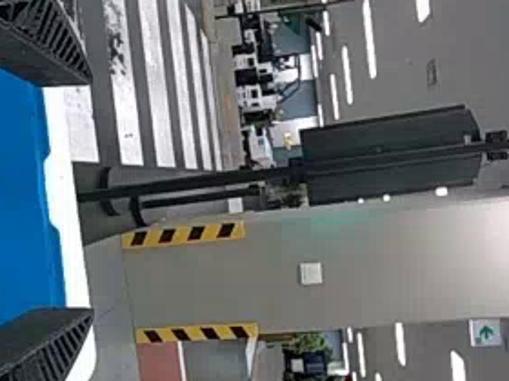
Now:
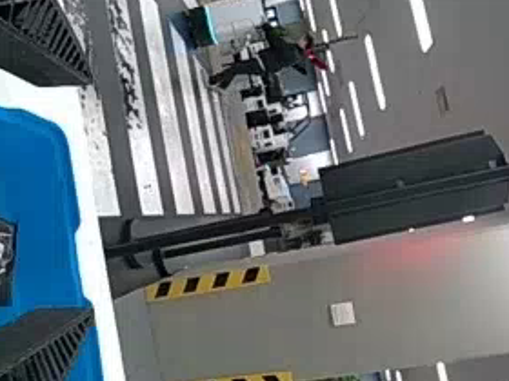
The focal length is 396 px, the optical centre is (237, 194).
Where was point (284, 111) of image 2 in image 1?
[274, 72]
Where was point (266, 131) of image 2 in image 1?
[254, 91]
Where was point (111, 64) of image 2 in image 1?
[97, 2]
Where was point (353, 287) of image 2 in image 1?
[323, 249]
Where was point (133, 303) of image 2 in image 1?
[108, 249]
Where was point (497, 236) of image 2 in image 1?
[462, 211]
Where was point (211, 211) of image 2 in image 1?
[193, 166]
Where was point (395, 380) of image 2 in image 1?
[356, 341]
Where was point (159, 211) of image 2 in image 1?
[139, 161]
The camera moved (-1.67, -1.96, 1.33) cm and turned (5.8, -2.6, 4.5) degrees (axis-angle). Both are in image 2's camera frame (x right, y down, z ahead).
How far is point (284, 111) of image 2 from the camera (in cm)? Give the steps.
In image 1: (274, 72)
Lens distortion: small
With the camera's turn undone = (274, 72) rotated by (-5.8, 2.6, -4.5) degrees = (283, 111)
Shift in x = 283 - 284 = -1 px, too small to triangulate
Depth by eye ≈ 1040.6 cm
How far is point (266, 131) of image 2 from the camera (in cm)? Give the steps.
In image 1: (254, 91)
Lens distortion: small
With the camera's turn undone = (254, 91) rotated by (-5.8, 2.6, -4.5) degrees = (265, 131)
Shift in x = 265 - 266 = -1 px, too small to triangulate
Depth by eye ≈ 990.7 cm
